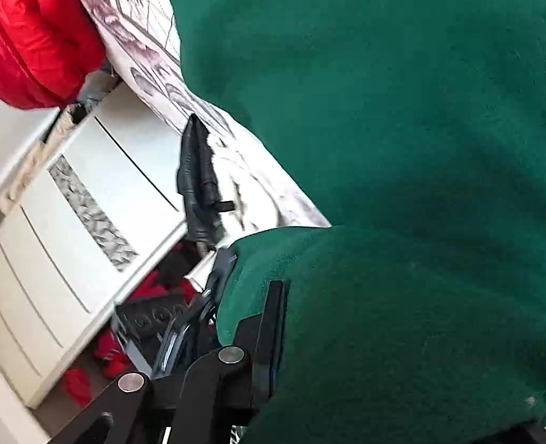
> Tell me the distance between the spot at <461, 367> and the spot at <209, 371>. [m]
0.062 metres
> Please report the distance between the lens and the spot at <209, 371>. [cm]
7.8 centimetres
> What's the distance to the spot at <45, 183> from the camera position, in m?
1.593 metres
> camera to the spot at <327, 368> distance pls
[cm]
7.2 centimetres
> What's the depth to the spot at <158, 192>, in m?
1.627 metres
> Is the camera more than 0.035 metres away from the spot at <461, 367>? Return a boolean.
True
